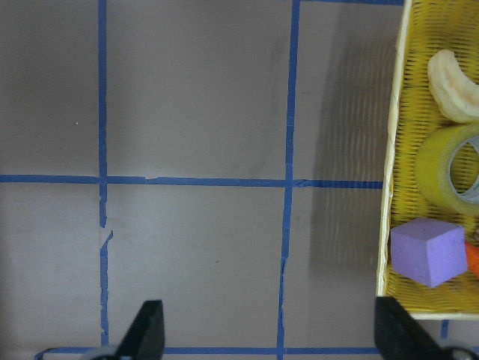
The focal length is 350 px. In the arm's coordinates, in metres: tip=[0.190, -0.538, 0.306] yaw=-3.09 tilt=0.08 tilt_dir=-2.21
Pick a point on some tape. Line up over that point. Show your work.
Tape: pixel (436, 154)
Spot straight below the gripper: (241, 214)
Gap right in the picture ~ 0.235 m
Gap up in the picture ~ 0.074 m
Picture right, in the arm's axes = (cos(yaw), sin(yaw)) = (cos(-3.09), sin(-3.09)) = (-0.999, -0.052)
Picture up, in the arm's axes = (-sin(yaw), cos(yaw)) = (0.052, -0.999)
Move = gap right * picture right + gap up * picture up = 0.235 * (-0.999, -0.052) + 0.074 * (0.052, -0.999) = (-0.231, -0.086) m
Target = tip + move = (0.190, -0.538) + (-0.231, -0.086) = (-0.041, -0.624) m
Length of the move = sqrt((-0.231)**2 + (-0.086)**2) = 0.246 m
Lined up before the move (within 0.02 m)? 0.246 >= 0.02, so no
